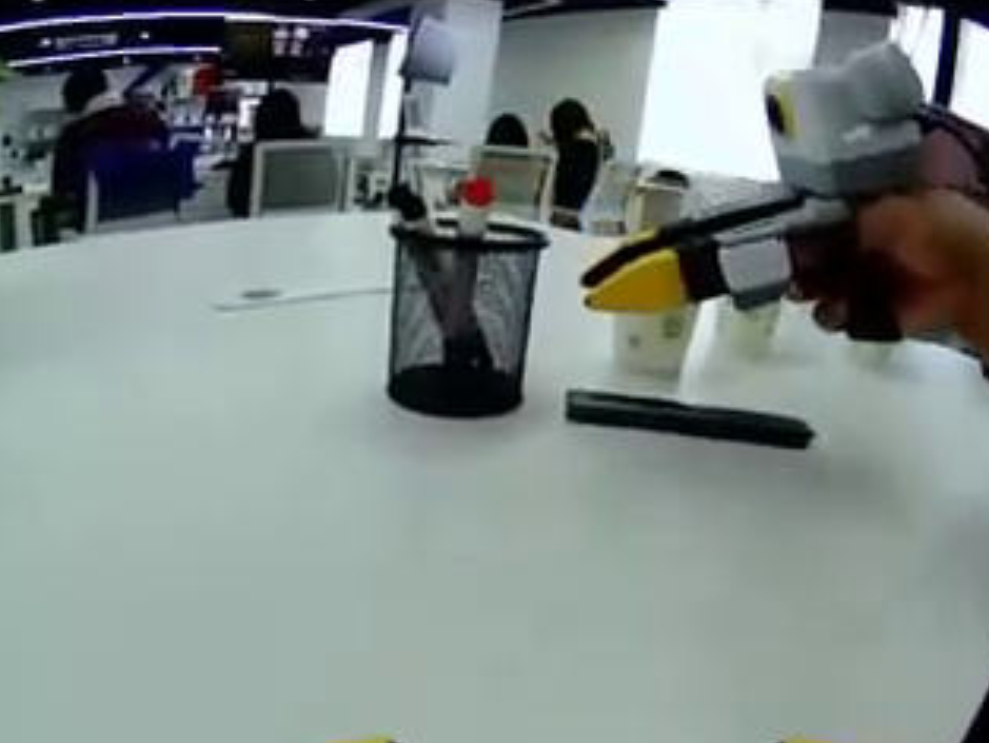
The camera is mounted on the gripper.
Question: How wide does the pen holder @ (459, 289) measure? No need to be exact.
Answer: I'd estimate 0.07 m.

